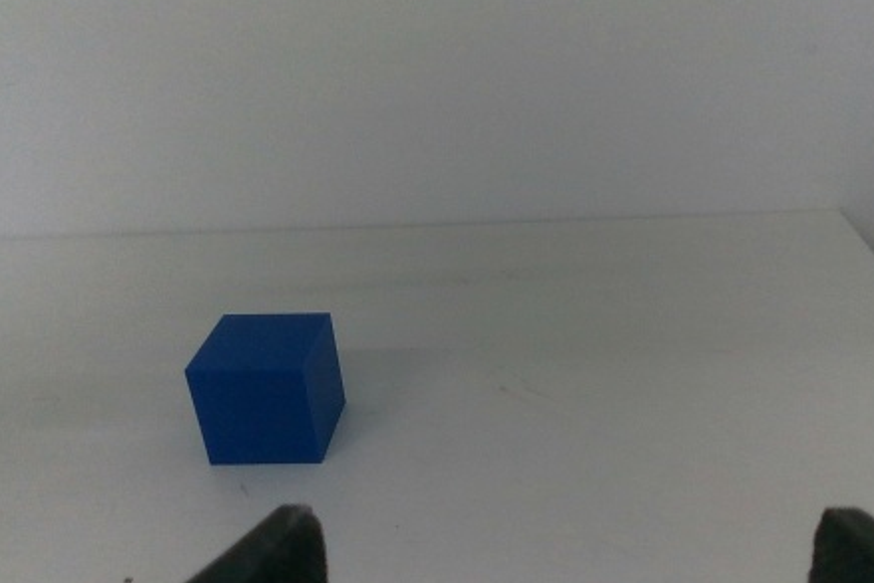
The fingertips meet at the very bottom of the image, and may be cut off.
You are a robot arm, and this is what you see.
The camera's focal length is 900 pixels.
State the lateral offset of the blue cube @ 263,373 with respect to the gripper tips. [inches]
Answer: From here, 5 inches to the left.
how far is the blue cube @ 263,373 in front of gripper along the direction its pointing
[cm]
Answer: 25 centimeters or so.
